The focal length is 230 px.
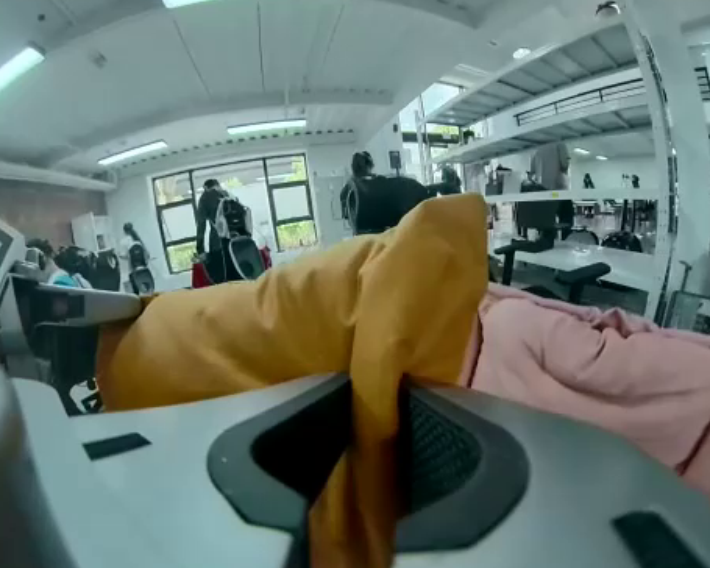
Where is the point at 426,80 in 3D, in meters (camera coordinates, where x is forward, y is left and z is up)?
(2.191, -0.855, 2.513)

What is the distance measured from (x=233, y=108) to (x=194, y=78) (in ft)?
2.21

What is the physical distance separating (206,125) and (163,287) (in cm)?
327.1

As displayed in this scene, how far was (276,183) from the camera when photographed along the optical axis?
4.40 meters

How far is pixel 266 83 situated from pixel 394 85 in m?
1.75

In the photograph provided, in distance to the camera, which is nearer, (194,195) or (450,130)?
(194,195)

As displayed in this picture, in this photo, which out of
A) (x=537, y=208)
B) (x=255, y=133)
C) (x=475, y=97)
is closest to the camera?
(x=475, y=97)

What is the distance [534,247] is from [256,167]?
4.78 meters

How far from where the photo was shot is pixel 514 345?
11.52 inches

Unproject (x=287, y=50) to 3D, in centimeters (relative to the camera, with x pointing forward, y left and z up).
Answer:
(167.5, 74.5, 231.5)

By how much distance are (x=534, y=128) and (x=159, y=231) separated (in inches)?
231.33

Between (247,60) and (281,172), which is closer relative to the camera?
(247,60)

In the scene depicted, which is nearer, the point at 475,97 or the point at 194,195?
the point at 475,97

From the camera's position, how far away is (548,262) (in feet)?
3.63

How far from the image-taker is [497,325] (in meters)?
0.33

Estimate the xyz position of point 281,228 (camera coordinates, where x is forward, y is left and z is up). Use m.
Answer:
(4.712, 1.536, 1.127)

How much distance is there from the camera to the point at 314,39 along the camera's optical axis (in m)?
1.57

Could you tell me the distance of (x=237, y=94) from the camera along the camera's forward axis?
2271mm

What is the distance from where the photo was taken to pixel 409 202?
75.2cm

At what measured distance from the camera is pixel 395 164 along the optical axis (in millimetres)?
4672

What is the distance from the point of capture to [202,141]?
340.9 centimetres

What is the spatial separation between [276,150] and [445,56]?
3.43m

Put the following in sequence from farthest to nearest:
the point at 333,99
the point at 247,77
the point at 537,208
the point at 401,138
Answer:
1. the point at 401,138
2. the point at 333,99
3. the point at 247,77
4. the point at 537,208
